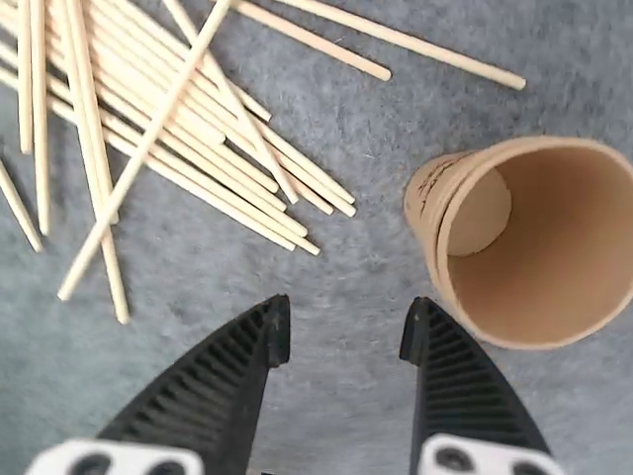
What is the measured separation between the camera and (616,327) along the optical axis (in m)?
0.274

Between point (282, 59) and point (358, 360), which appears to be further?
point (358, 360)

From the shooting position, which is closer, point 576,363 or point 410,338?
point 410,338

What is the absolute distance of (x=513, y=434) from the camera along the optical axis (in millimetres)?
82

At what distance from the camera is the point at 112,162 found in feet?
0.761

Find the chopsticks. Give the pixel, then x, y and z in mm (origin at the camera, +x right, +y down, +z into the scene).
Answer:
(189, 130), at (-70, -55, 228)

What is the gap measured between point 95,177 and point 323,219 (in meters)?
0.119

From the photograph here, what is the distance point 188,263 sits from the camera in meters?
0.248

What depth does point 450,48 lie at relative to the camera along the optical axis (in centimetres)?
22.9

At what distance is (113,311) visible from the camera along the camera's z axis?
0.827 feet

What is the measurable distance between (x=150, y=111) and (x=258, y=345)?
0.163 m

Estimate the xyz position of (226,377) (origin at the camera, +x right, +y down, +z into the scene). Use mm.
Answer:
(-22, 30, 97)

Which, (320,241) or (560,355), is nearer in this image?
(320,241)

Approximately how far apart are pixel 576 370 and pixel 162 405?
0.898 feet

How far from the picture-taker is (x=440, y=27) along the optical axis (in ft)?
0.745

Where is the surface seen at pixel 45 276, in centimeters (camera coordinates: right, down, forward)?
(-15.4, 2.1, 24.5)

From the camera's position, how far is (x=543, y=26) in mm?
230

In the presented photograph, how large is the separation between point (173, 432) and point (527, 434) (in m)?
0.065
